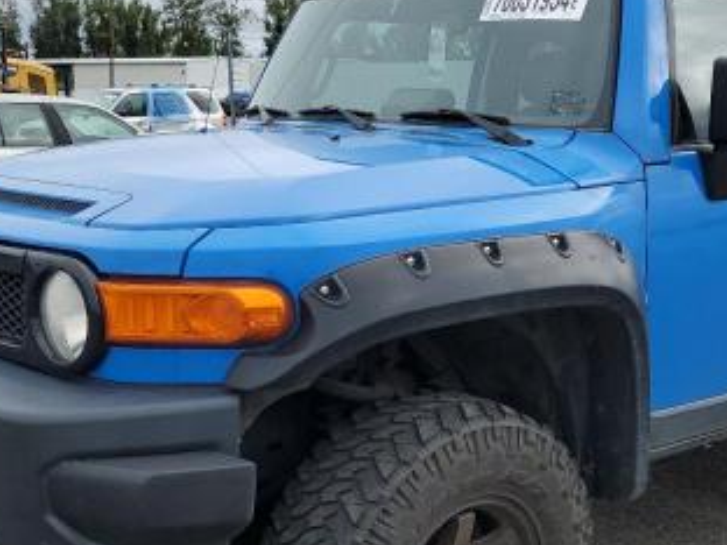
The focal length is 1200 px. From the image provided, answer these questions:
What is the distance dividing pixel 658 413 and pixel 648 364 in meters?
0.21

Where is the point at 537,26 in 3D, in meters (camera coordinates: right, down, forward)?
(0.49, -0.69, 3.42)

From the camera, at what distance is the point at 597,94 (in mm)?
3221

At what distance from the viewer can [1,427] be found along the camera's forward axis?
2.44 meters

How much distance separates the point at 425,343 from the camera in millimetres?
2937

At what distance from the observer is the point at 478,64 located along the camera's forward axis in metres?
3.51

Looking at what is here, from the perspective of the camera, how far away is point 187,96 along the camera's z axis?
2368 centimetres

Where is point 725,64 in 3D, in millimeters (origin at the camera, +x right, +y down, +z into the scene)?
(911, -525, 3005)

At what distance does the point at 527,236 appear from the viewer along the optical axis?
2.79 m

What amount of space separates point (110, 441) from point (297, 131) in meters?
1.48

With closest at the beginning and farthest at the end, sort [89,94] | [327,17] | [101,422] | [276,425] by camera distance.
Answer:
[101,422]
[276,425]
[327,17]
[89,94]

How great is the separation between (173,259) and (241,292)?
6.0 inches

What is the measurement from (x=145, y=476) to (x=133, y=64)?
177 ft

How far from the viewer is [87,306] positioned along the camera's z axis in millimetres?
2475

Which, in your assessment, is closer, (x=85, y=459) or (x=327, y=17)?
(x=85, y=459)

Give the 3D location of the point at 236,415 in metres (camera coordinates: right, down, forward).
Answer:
(-0.25, 0.29, 2.42)

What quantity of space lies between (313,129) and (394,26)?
464mm

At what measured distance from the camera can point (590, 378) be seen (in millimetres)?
3108

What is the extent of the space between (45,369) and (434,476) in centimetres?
86

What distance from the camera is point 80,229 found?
2.61m

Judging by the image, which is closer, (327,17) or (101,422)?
(101,422)

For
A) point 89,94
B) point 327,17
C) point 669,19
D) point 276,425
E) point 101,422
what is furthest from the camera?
point 89,94

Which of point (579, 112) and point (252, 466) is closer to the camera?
point (252, 466)
